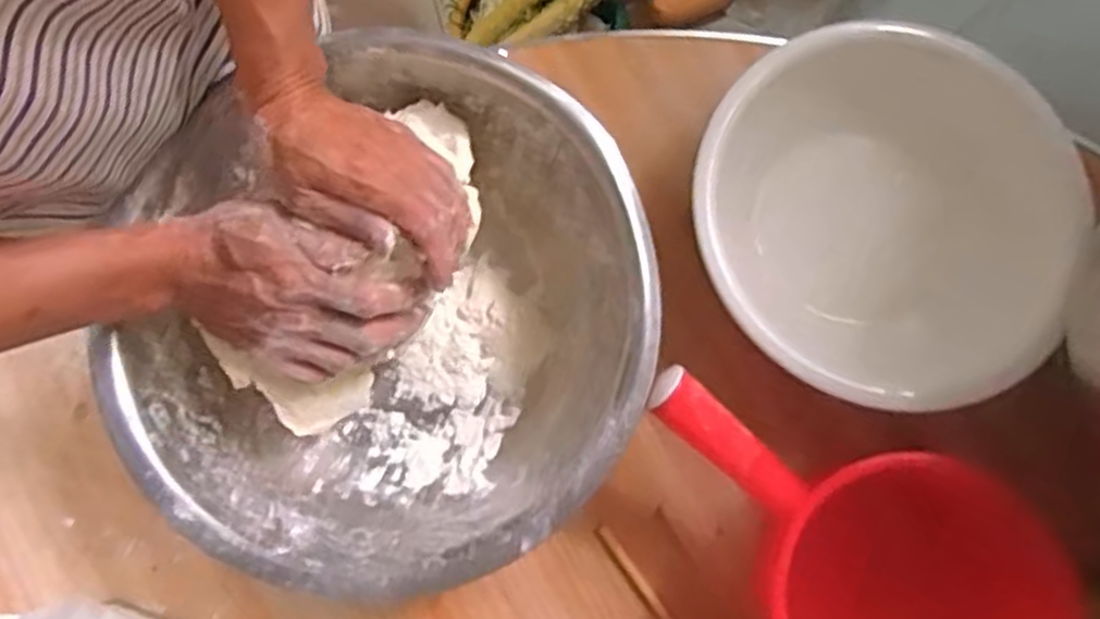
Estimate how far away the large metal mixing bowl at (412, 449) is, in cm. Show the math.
Edge pixels: (376, 26), (376, 602)
Physical size: about 41.5 cm
Size in the image = 602 - 26 = 576 px
Focal length: about 790 px
Depth = focal length * physical size / size in the image = 790 * 41.5 / 576 = 56.9 cm
